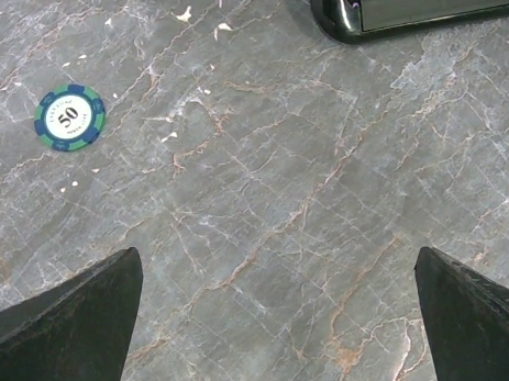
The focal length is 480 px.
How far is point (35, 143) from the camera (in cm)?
26.8
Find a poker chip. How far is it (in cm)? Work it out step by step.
Location: (72, 108)
Opposite edges: (34, 117), (104, 117)
Apparent size = 104 - 34 = 70 px
Physical size ≈ 4.0 cm
Depth = focal length * physical size / apparent size = 480 * 4.0 / 70 = 27.4 cm
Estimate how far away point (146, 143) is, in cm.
26.6
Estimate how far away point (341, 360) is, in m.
0.240
